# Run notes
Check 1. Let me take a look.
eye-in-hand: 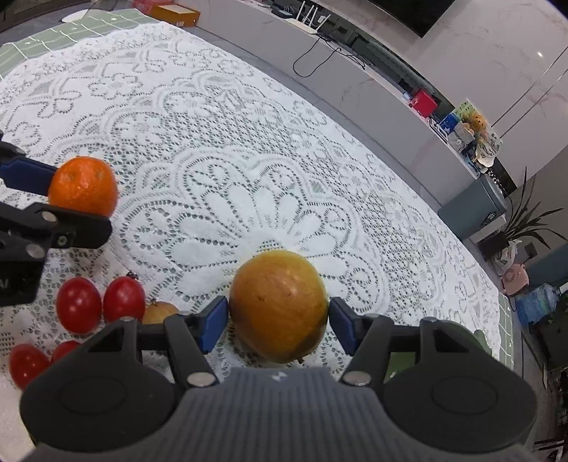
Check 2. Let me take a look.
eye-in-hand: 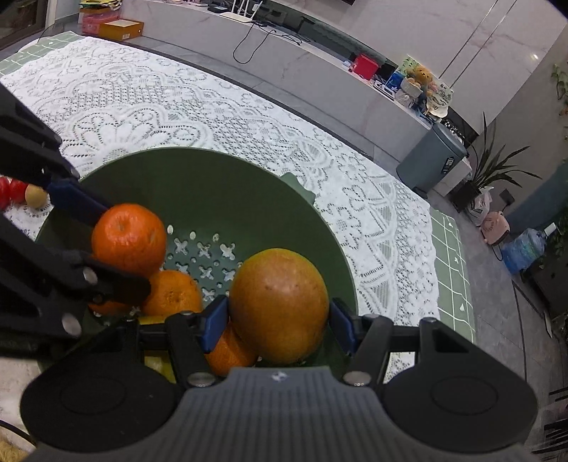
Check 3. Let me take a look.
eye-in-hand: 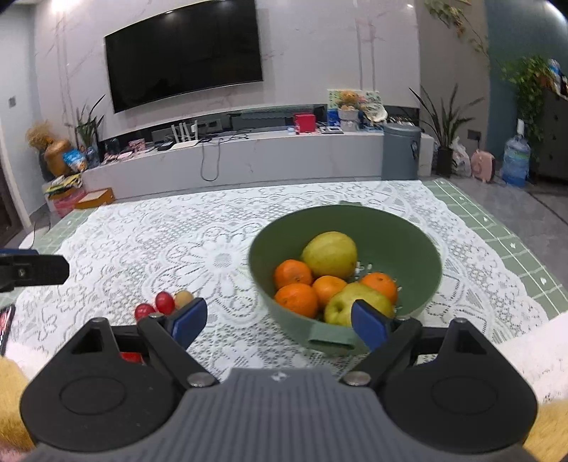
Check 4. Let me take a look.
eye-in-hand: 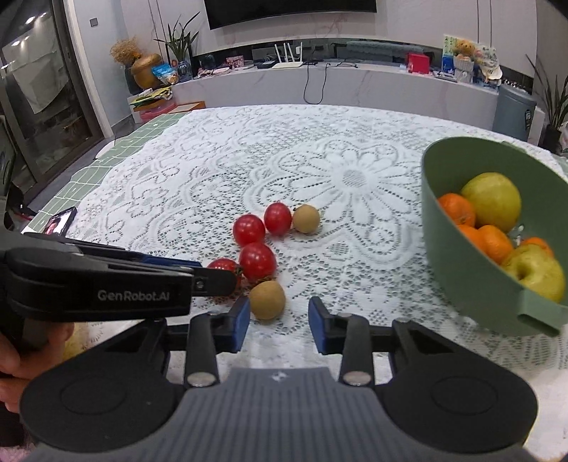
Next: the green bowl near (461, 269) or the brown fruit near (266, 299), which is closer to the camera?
green bowl
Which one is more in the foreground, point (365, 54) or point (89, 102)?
point (365, 54)
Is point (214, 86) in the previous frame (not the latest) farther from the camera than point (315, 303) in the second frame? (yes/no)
yes
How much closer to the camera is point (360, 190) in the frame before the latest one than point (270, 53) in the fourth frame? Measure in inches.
41.3
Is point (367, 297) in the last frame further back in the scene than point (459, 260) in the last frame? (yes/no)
yes
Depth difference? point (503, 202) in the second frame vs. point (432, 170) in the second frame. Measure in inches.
13.4
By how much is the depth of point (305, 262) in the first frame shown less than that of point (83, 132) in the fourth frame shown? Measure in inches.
82.5
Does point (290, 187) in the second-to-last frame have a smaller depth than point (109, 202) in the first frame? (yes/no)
no
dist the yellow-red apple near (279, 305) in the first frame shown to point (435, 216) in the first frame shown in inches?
15.5
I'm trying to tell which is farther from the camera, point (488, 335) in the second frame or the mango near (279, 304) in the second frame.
point (488, 335) in the second frame
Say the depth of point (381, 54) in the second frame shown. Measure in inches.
51.9
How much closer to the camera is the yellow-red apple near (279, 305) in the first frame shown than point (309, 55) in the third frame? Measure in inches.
56.1
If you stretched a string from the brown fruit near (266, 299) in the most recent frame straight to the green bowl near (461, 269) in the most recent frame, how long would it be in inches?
5.1
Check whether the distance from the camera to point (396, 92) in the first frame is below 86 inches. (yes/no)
yes
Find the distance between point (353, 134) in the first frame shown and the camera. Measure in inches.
53.7
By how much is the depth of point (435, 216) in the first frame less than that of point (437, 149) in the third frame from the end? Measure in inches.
30.8
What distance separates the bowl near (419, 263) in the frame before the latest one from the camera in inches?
10.5
